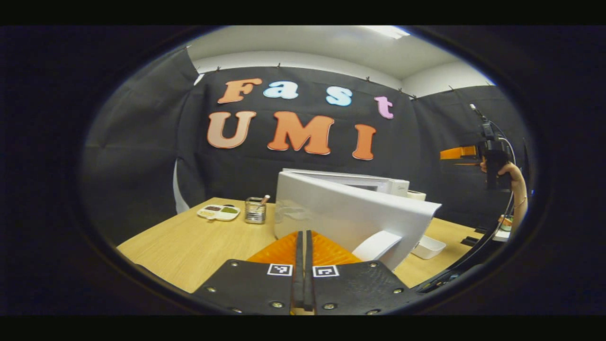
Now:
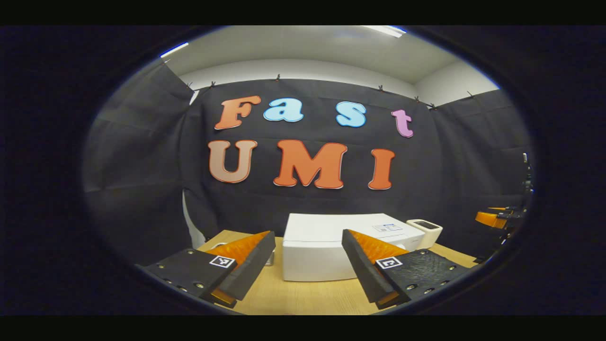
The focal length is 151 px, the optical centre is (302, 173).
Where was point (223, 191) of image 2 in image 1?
[217, 158]
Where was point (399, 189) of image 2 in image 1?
[380, 161]
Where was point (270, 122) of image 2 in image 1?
[269, 99]
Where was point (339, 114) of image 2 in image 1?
[328, 95]
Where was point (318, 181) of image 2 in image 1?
[308, 147]
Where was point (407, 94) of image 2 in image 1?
[392, 86]
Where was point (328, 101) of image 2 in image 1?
[320, 85]
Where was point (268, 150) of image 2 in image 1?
[265, 119]
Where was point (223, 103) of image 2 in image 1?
[227, 83]
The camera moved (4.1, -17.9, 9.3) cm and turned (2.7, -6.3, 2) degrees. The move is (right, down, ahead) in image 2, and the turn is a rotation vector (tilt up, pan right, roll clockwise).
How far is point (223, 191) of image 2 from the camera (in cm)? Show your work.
Match in image 1: (217, 158)
Lens distortion: too large to triangulate
Depth by eye: about 80.1 cm
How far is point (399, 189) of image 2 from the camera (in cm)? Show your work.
Match in image 1: (380, 161)
Lens distortion: too large to triangulate
Depth by eye: about 77.7 cm
